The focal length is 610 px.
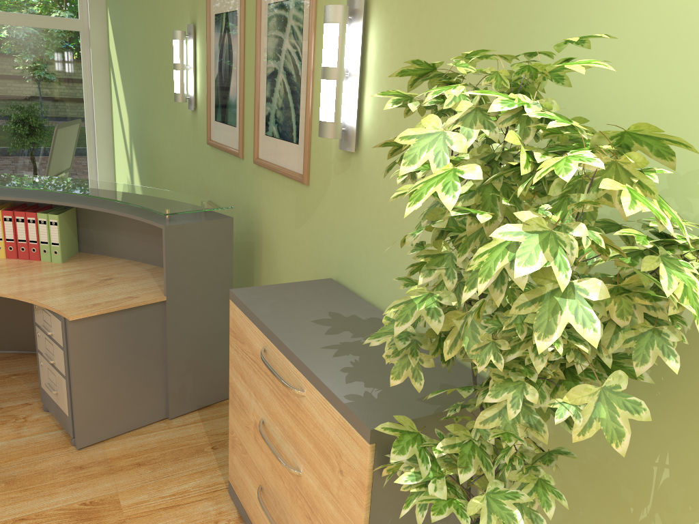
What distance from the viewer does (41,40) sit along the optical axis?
7.41m

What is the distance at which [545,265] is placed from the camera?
0.97 m

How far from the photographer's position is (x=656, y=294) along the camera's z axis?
1.04m

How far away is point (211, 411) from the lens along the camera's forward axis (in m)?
3.38

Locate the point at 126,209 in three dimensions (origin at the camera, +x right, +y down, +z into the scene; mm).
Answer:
(-1191, -279, 3234)

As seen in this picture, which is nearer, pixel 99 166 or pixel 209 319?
pixel 209 319

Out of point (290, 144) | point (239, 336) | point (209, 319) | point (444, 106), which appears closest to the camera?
point (444, 106)

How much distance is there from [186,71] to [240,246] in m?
1.44

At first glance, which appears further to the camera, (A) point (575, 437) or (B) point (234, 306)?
(B) point (234, 306)

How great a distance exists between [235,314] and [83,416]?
1.12 metres

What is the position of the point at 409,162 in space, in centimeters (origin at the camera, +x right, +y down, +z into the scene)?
(10, -17, 103)

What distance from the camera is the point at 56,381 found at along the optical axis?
300 cm

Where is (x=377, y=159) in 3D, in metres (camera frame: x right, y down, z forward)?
(0.11, -0.39, 2.28)

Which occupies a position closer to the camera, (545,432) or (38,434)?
(545,432)

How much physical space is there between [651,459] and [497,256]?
2.62ft

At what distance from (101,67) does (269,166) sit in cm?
564

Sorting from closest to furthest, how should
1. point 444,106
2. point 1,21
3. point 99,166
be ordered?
point 444,106, point 1,21, point 99,166

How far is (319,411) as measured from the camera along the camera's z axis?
1779mm

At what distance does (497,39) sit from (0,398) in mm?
3201

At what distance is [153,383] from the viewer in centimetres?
315

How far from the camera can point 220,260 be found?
3227mm

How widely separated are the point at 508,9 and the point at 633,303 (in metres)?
0.95

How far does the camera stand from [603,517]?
150 cm
